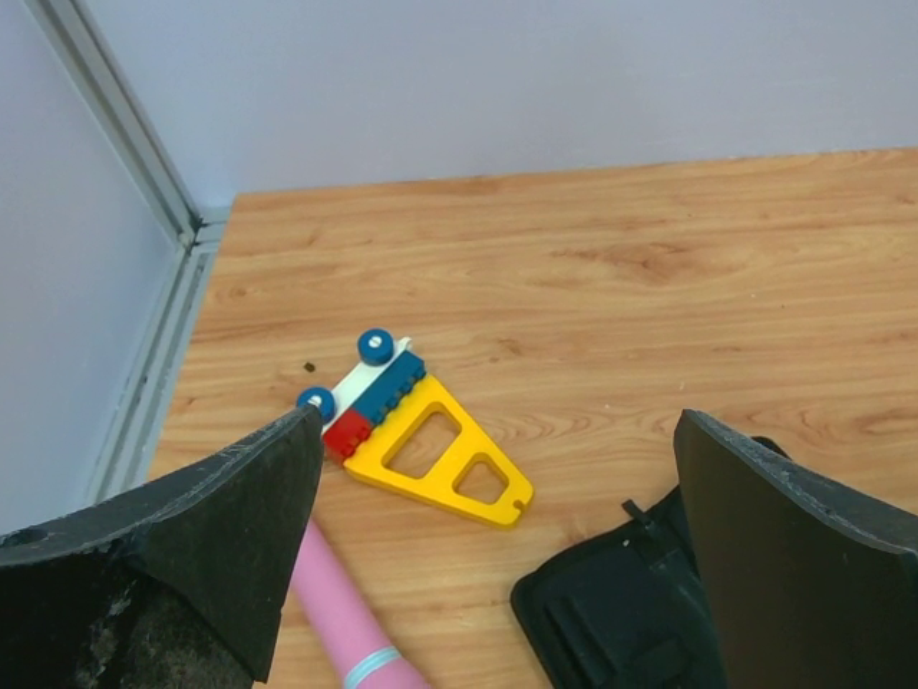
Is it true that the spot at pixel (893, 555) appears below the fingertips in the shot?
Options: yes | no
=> yes
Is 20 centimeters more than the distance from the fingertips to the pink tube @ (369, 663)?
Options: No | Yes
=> No
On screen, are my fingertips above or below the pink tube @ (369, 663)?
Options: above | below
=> above
